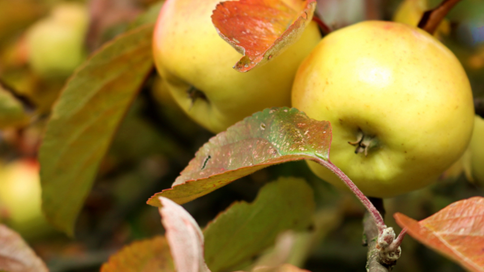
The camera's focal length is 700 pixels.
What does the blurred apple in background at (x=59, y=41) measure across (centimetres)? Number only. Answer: 5.6
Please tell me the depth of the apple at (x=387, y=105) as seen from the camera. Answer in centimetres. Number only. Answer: 24.7
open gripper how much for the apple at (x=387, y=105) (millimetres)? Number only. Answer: 66
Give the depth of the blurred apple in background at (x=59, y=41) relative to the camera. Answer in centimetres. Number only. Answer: 47.3
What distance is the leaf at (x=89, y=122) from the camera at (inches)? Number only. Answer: 12.8
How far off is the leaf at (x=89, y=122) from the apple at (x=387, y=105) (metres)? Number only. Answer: 0.149
